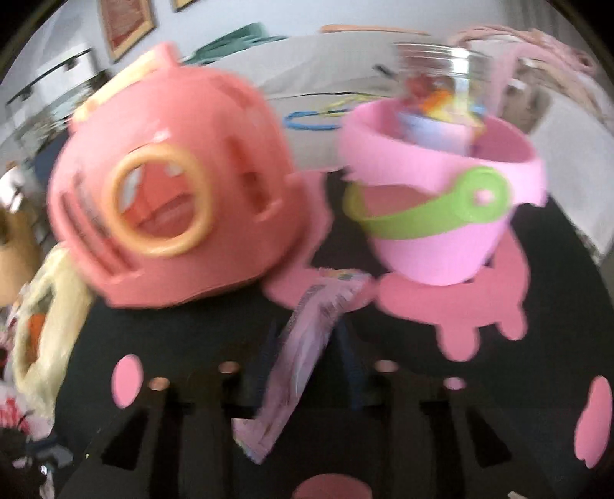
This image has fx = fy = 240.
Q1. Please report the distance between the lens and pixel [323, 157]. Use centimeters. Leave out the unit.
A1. 37.9

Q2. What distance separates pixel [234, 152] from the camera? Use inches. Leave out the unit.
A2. 4.0

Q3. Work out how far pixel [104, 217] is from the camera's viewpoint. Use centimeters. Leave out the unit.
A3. 8.8

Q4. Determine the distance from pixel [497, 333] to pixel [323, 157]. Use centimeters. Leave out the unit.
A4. 36.4

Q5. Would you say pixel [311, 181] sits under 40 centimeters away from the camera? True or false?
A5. true

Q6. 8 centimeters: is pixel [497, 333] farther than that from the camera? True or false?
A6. true

